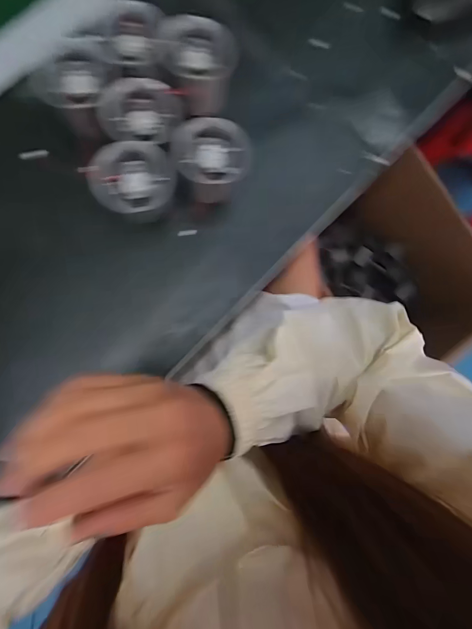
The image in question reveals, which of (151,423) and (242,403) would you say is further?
(242,403)

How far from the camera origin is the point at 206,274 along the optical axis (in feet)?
1.123

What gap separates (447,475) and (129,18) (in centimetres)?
41.5

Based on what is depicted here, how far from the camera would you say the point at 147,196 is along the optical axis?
28.0 centimetres

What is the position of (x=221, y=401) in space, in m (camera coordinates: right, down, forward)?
(-0.010, 0.059, 0.222)

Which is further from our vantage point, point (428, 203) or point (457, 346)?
point (457, 346)

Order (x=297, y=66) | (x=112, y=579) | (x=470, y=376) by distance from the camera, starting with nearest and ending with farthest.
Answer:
(x=112, y=579)
(x=297, y=66)
(x=470, y=376)

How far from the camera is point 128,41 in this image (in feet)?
0.910

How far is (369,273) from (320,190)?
720mm

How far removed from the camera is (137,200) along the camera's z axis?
0.278 m

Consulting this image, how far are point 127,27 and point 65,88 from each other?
0.242ft

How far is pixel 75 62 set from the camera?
0.893 ft

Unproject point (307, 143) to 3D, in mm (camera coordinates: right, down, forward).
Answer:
(77, -184, 355)

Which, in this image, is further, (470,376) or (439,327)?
(470,376)

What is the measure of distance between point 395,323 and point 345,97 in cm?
25.2

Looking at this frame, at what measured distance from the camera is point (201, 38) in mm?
287

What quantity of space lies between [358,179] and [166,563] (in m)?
0.388

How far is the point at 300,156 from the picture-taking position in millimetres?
357

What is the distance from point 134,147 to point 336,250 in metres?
0.753

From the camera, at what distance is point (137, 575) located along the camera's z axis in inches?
9.39

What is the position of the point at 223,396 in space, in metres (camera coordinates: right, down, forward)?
(-0.009, 0.056, 0.223)

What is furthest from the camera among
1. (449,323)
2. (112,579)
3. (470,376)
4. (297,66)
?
(470,376)

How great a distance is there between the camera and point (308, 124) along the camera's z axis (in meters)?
0.354
